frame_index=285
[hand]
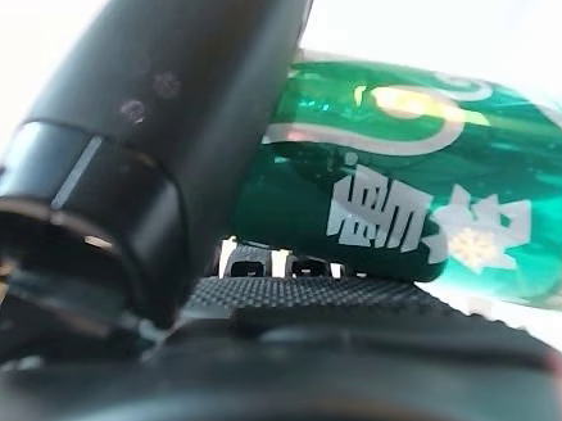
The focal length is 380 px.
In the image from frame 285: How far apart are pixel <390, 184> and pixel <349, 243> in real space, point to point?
17 mm.
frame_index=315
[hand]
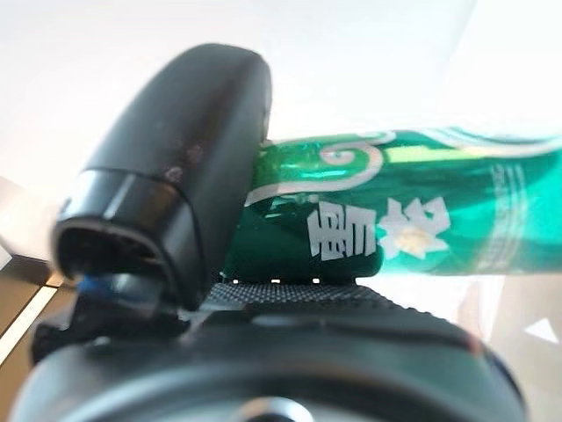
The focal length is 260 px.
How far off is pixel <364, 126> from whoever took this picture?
291 mm.
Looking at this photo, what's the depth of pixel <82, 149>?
390 mm.
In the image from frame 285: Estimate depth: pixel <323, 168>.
89 mm.
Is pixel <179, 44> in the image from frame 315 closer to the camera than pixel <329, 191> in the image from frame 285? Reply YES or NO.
NO.
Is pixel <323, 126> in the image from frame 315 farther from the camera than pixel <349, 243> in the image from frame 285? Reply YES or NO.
YES.
